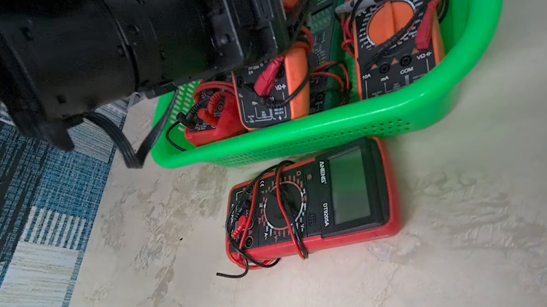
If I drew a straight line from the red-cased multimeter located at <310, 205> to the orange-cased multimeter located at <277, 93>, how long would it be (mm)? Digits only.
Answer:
101
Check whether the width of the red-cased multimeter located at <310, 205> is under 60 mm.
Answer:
Nope.
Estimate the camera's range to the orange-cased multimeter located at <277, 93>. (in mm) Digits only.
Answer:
253
